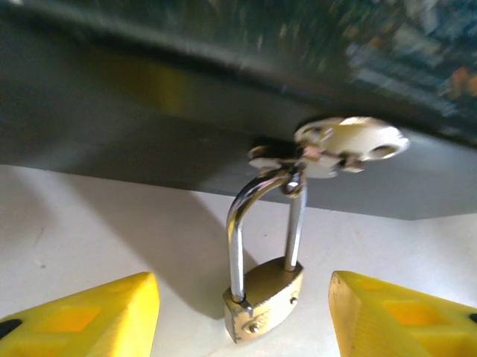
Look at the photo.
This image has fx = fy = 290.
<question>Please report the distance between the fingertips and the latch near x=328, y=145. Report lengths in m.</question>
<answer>0.058 m</answer>
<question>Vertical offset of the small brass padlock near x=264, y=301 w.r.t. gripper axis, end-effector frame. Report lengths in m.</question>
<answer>0.005 m down</answer>
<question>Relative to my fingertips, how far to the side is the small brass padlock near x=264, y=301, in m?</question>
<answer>0.007 m right</answer>
